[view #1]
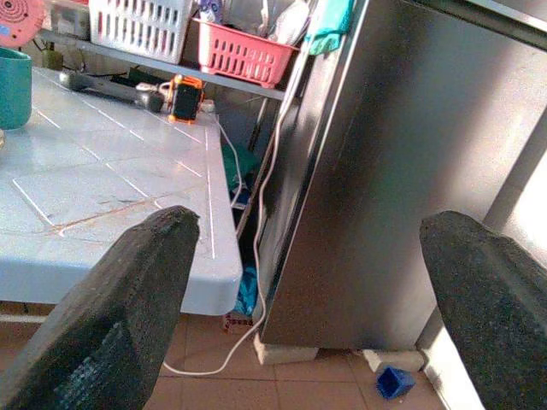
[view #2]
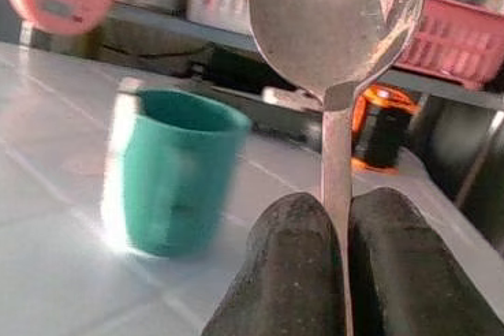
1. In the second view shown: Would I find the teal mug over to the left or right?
left
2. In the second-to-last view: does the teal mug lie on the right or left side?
left
